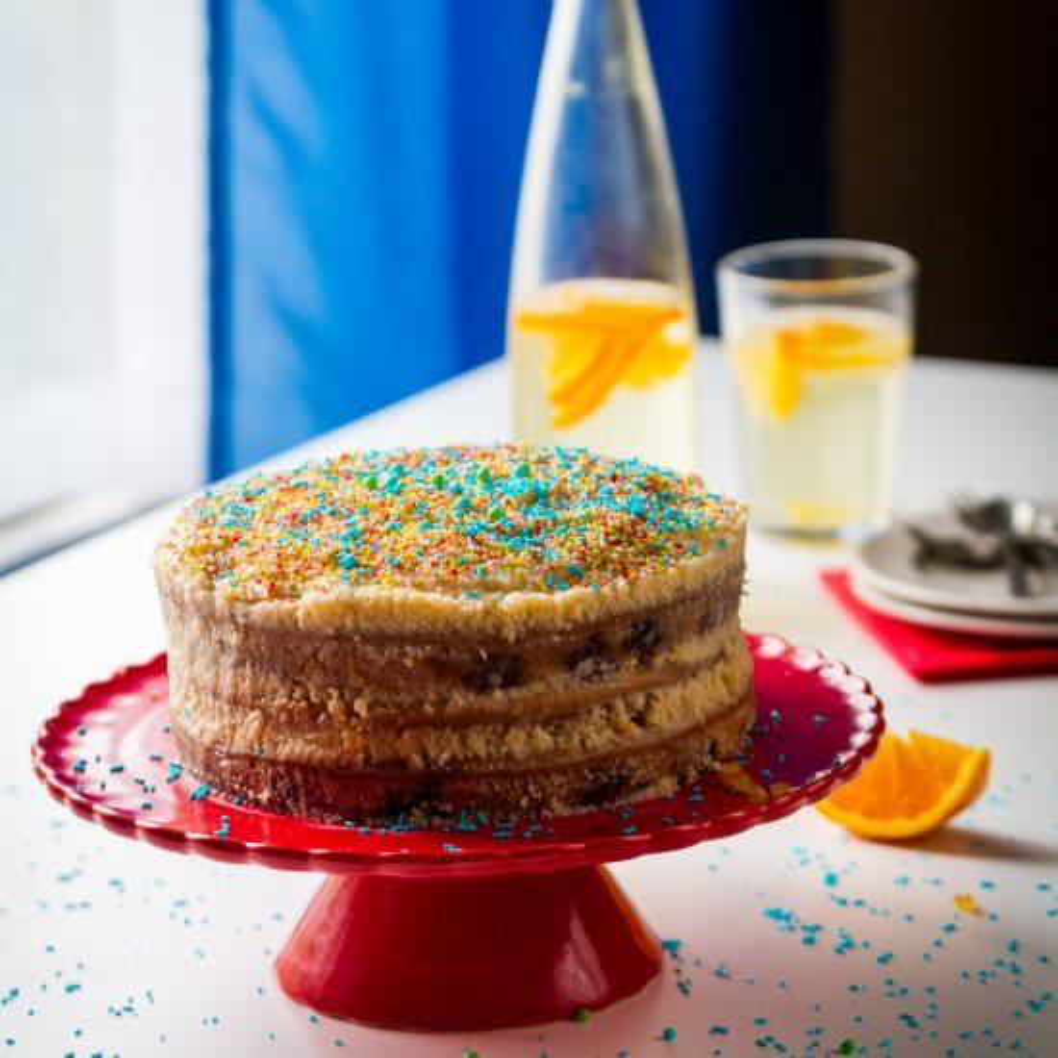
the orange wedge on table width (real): 0.039 m
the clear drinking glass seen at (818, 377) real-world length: 0.138 m
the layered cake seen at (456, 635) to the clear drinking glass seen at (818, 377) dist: 0.477 m
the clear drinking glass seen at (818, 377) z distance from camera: 1.301 m
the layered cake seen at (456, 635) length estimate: 0.177 m
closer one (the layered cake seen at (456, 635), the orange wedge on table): the layered cake
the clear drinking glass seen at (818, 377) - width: 0.077 m
